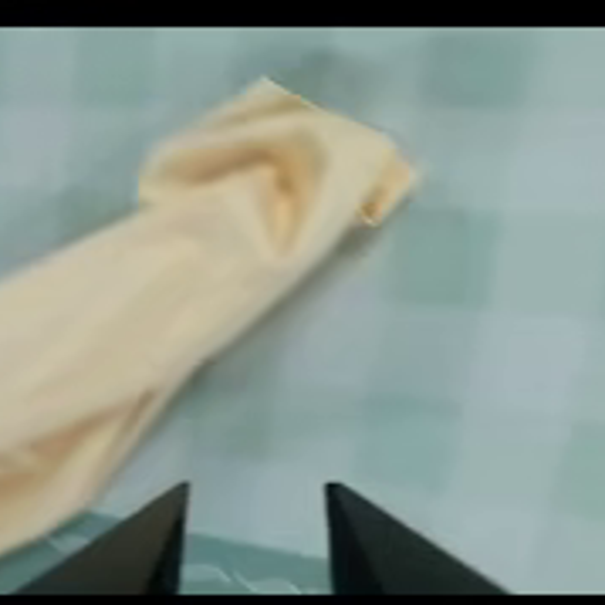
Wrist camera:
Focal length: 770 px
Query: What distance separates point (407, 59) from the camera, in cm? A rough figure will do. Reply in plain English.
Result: The camera is separated from point (407, 59) by 31 cm.
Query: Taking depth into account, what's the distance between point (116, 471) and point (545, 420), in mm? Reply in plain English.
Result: As the crow flies, point (116, 471) to point (545, 420) is 196 mm.
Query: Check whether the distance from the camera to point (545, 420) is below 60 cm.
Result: Yes
